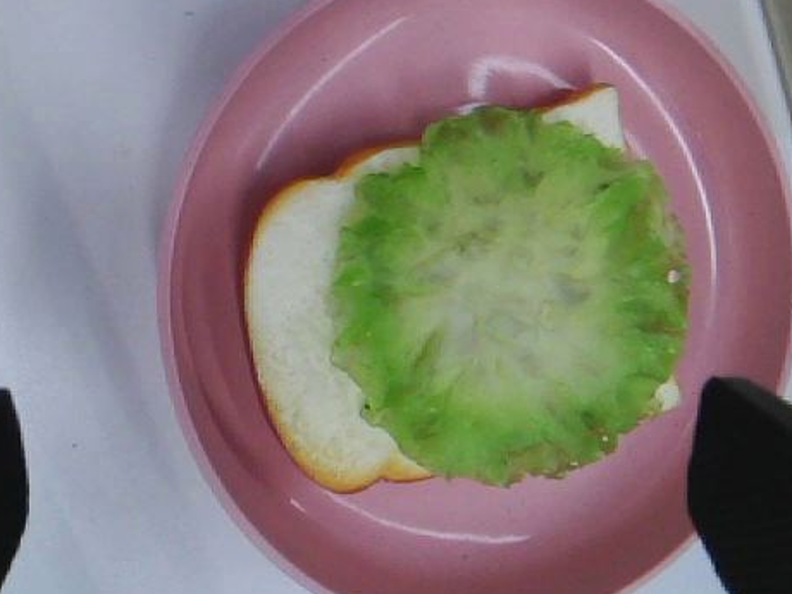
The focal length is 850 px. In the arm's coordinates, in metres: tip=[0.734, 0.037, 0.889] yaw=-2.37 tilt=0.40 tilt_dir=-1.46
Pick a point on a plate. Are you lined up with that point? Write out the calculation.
Plate: pixel (436, 33)
Going straight down, the gripper lands at: (234, 306)
Gap right in the picture ~ 0.065 m
Gap up in the picture ~ 0.086 m
Picture right, in the arm's axes = (cos(yaw), sin(yaw)) = (cos(-2.37), sin(-2.37)) = (-0.717, -0.697)
Picture up, in the arm's axes = (-sin(yaw), cos(yaw)) = (0.697, -0.717)
Move = gap right * picture right + gap up * picture up = 0.065 * (-0.717, -0.697) + 0.086 * (0.697, -0.717) = (0.013, -0.107) m
Goal = tip + move = (0.734, 0.037) + (0.013, -0.107) = (0.747, -0.070) m
Distance to move = sqrt(0.013**2 + (-0.107)**2) = 0.108 m
Lined up (within 0.02 m)? 0.108 >= 0.02, so no
